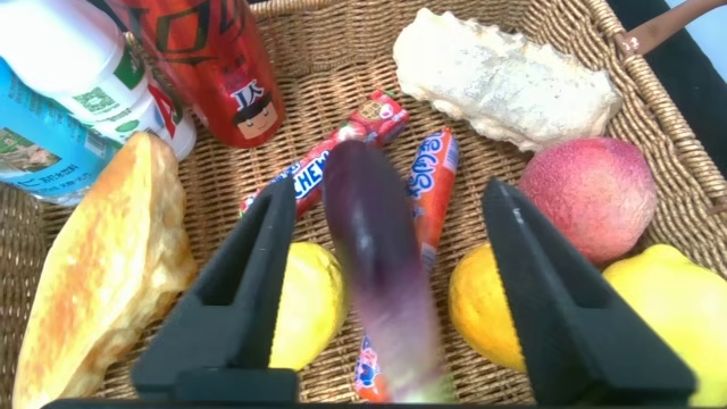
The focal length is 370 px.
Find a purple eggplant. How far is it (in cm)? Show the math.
Pixel: (365, 197)
Edges: (346, 284), (421, 265)
Size in the image = √((421 - 346)² + (284 - 265)²) = 77 px
Physical size ≈ 3.9 cm
Distance = focal length × physical size / size in the image = 370 × 3.9 / 77 = 18.7 cm
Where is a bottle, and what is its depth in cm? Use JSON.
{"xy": [69, 56], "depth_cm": 16.8}
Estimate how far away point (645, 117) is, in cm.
21.4
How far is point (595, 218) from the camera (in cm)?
18.9
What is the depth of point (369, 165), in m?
0.210
